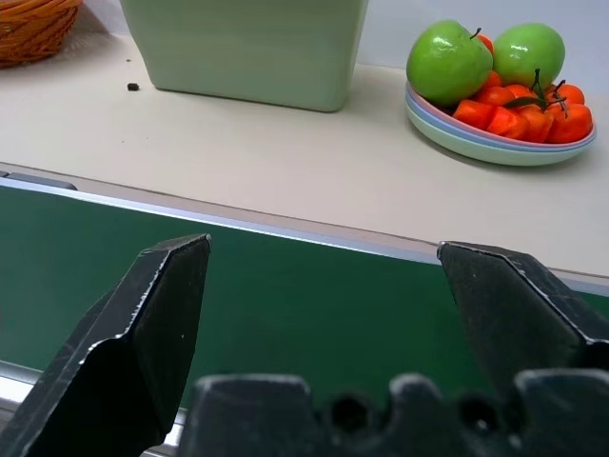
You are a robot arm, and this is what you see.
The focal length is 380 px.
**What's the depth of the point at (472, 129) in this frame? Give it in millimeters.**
~311 mm

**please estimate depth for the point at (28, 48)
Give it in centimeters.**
~47.2 cm

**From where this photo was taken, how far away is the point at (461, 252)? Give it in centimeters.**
~8.9 cm

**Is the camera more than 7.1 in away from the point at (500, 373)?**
No

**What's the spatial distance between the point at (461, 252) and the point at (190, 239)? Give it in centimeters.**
~6.4 cm

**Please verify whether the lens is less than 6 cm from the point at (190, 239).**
No

